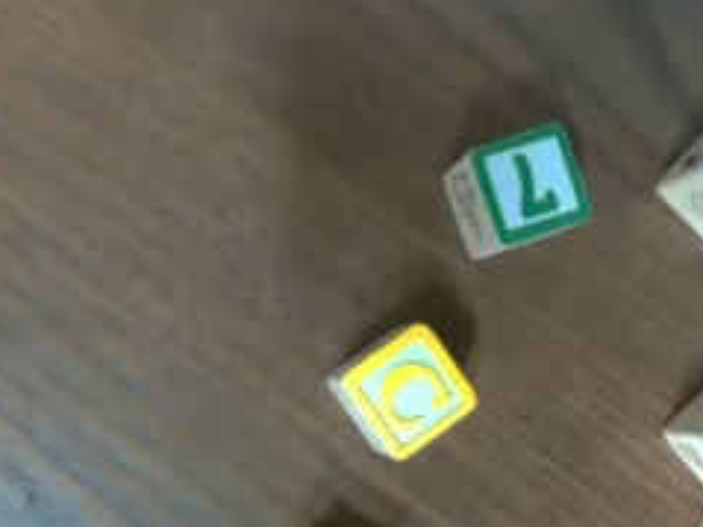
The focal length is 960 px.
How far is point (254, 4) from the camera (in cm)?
30.7
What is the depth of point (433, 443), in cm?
30.5
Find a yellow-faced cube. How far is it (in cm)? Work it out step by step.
Position in the image: (404, 390)
Edge pixels: (357, 425), (450, 358)
Size in the image = sqrt((450 - 357)^2 + (425 - 358)^2) = 115 px
Physical size: about 3.3 cm
Depth = focal length * physical size / size in the image = 960 * 3.3 / 115 = 27.5 cm
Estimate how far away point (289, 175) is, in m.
0.306
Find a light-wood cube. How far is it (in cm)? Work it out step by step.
Position in the image: (516, 181)
Edge pixels: (454, 212), (582, 169)
Size in the image = sqrt((582 - 454)^2 + (212 - 169)^2) = 135 px
Physical size: about 3.9 cm
Depth = focal length * physical size / size in the image = 960 * 3.9 / 135 = 27.7 cm
